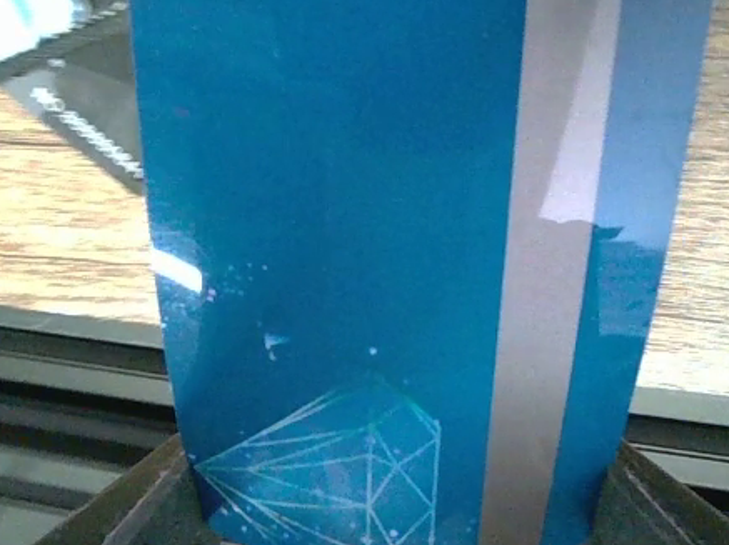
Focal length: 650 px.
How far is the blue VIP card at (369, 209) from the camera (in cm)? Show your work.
Real span ≈ 5.2 cm
Edges: (149, 209), (673, 209)
Apparent span = 673 − 149 = 524 px
Distance = focal length × real span / apparent span = 650 × 5.2 / 524 = 6.5 cm
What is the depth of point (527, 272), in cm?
6.6
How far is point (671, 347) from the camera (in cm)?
12.4
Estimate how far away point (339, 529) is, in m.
0.079
